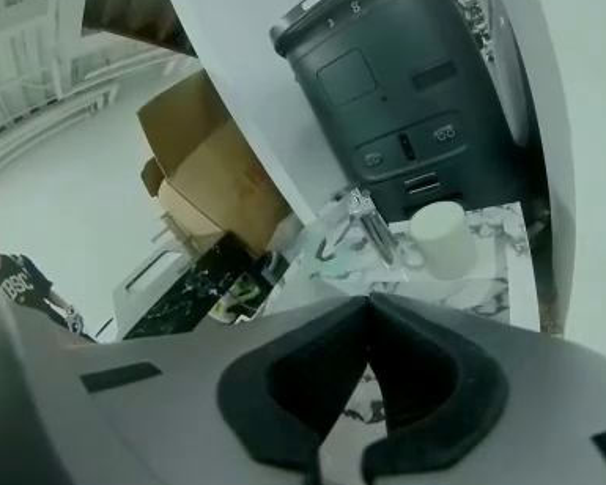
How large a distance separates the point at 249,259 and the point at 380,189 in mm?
555

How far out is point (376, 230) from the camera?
14.39 inches

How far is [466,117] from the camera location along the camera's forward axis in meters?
0.441

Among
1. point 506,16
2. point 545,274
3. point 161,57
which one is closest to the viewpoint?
point 506,16

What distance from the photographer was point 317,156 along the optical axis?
0.933 meters

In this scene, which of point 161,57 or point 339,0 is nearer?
point 339,0

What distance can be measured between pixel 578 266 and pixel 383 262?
381 mm

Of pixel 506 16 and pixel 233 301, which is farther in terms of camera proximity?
pixel 233 301

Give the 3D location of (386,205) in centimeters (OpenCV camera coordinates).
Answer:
(27.4, -11.7, 75.2)

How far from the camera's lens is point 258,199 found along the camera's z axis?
995 millimetres

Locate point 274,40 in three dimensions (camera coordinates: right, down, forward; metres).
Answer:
(-0.114, -0.540, 0.518)

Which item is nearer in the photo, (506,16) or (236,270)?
(506,16)

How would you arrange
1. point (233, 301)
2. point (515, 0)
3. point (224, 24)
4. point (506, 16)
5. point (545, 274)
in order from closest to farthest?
point (515, 0) < point (506, 16) < point (545, 274) < point (224, 24) < point (233, 301)

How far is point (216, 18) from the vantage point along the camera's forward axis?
609mm

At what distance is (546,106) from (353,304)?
0.442 m

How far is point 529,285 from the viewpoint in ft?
0.622

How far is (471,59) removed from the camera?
359mm

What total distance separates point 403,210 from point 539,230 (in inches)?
19.31

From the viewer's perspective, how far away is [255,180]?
0.990 metres

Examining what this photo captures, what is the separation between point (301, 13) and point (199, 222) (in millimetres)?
855

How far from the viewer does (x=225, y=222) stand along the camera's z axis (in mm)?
925

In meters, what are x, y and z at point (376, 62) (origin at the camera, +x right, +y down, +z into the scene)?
(0.164, -0.442, 0.455)

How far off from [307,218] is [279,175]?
0.658 feet
